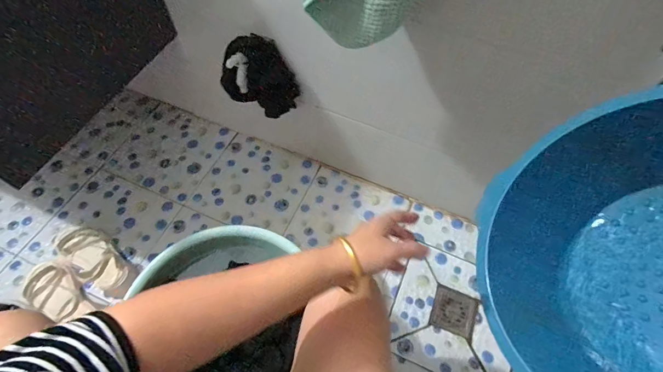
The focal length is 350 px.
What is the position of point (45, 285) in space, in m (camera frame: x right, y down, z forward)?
(-0.677, 0.236, 0.829)

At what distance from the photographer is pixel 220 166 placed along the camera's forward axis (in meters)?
1.082

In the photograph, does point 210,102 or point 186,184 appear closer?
point 186,184

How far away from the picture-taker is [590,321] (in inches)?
19.93

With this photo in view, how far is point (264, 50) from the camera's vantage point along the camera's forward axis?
2.446 feet

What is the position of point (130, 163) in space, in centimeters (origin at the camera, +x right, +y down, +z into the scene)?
(-62.3, -7.0, 108.4)

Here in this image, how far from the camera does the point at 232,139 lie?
1139mm

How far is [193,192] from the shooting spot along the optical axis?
1.037 m

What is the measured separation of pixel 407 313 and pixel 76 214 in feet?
3.145

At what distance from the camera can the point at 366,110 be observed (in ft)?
3.611

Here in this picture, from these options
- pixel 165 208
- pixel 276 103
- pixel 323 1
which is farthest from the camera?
pixel 165 208

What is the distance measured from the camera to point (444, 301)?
2.945 feet

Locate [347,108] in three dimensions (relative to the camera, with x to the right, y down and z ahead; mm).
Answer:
(51, -248, 1114)

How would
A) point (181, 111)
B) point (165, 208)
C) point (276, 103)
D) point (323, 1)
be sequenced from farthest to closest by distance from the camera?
point (181, 111) > point (165, 208) > point (276, 103) > point (323, 1)

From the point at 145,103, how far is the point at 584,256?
1230 mm

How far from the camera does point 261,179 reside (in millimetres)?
1053

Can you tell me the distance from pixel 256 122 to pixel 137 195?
1.377ft

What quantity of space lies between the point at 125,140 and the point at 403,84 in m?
0.896

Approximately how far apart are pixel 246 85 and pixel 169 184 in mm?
462

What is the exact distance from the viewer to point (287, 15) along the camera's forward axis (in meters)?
1.066

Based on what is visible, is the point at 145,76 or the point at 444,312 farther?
the point at 145,76

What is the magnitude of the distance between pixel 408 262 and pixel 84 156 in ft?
3.345

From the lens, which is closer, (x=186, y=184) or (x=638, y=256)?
(x=638, y=256)
